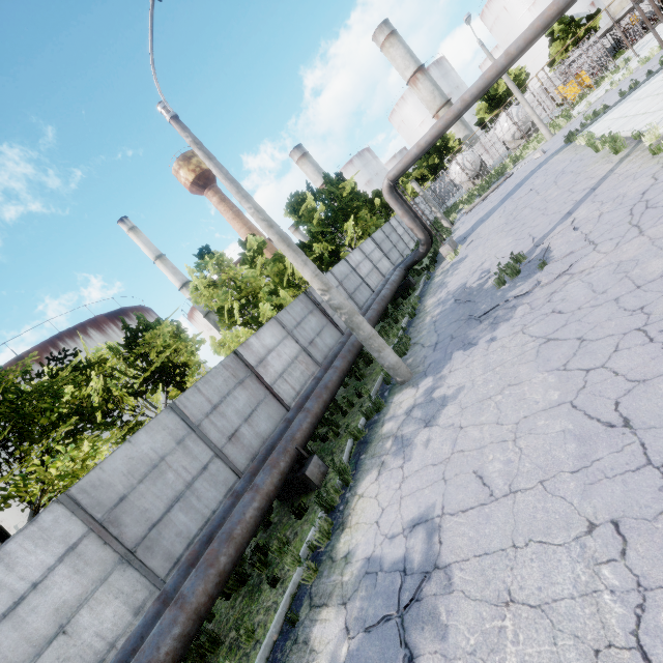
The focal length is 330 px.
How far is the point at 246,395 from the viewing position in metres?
10.9

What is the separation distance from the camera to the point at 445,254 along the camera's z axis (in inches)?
691

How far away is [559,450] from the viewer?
3.91 m

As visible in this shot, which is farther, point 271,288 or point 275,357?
point 271,288

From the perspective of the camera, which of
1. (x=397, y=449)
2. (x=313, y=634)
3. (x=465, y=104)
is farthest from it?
(x=465, y=104)

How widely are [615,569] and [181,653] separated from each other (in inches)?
214

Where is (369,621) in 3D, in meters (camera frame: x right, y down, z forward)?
(0.44, 3.40, 3.89)

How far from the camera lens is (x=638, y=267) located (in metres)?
5.52

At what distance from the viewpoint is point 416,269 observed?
62.9 ft

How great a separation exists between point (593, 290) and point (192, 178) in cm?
7751

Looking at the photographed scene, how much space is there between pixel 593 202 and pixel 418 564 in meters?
10.3

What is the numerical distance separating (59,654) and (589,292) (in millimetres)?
11363

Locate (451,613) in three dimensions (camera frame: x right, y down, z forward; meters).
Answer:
(1.21, 2.84, 3.34)

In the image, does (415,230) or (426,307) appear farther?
(415,230)

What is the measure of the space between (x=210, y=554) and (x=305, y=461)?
282cm

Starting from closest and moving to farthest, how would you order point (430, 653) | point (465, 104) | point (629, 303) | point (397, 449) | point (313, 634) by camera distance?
point (430, 653) < point (313, 634) < point (629, 303) < point (397, 449) < point (465, 104)

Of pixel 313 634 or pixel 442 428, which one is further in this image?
pixel 442 428

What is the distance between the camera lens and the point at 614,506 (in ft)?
10.0

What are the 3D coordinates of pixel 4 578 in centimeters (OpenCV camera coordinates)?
(-576, 435, 584)

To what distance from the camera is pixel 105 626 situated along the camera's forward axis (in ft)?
20.8

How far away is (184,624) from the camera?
4.77 m

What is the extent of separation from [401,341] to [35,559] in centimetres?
976

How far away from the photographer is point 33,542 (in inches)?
247
